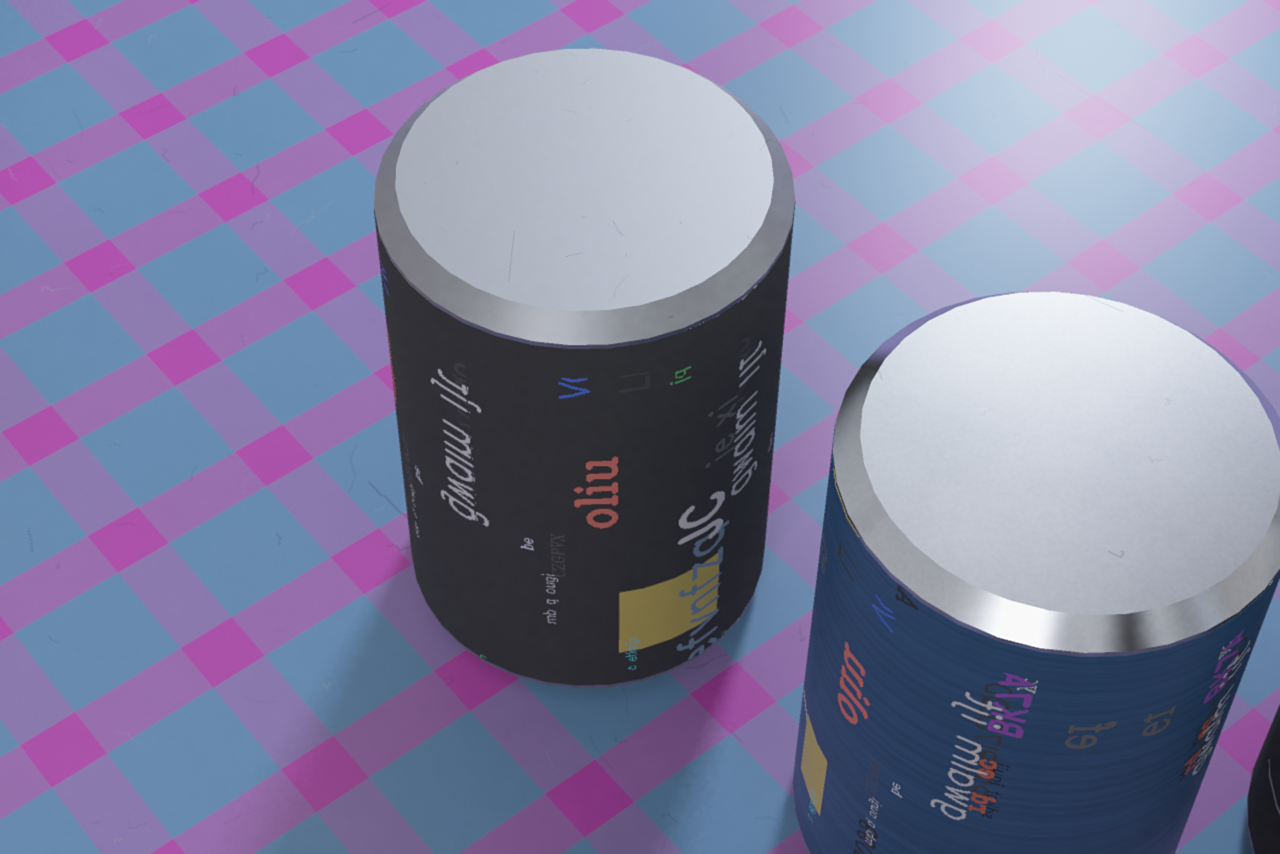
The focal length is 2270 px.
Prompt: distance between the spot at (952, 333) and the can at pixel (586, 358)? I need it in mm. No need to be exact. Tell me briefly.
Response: Close to 61 millimetres.

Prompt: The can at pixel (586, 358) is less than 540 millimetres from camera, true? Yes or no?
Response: Yes.

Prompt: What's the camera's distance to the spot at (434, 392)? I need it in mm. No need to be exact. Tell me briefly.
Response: Close to 402 millimetres.

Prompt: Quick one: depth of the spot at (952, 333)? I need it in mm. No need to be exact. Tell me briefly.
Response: About 373 millimetres from the camera.

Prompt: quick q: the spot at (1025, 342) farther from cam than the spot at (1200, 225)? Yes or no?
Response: No.

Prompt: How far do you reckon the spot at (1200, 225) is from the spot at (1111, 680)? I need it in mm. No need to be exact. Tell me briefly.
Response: About 230 millimetres, straight-line.

